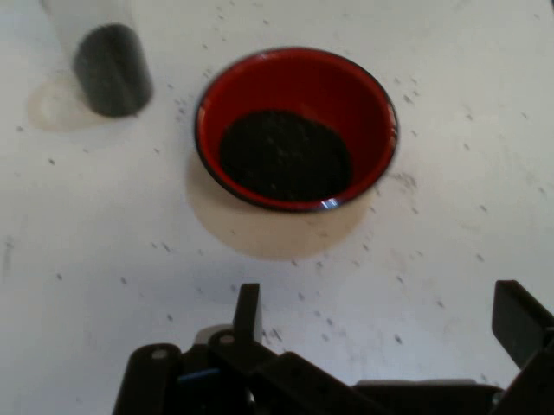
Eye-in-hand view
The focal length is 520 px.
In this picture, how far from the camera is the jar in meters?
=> Depth: 0.418 m.
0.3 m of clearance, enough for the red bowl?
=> yes
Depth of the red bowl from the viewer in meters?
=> That's 0.442 m.
